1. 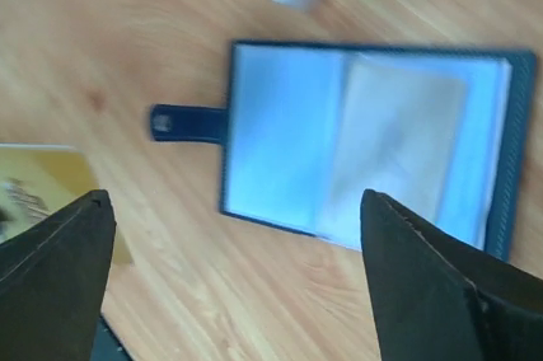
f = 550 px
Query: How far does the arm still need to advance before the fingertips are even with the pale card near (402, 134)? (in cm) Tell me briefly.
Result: Roughly 8.6cm.
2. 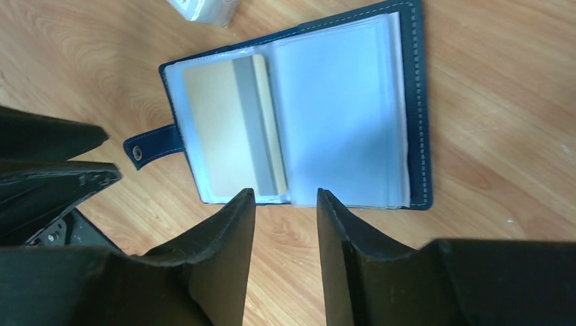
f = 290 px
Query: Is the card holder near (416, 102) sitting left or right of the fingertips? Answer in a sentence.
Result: Pretty sure it's right.
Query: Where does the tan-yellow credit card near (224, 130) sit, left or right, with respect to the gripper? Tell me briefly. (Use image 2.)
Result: Confirmed: left.
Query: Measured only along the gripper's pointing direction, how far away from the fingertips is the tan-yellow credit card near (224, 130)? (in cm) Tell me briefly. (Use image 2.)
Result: Around 5.0cm forward.
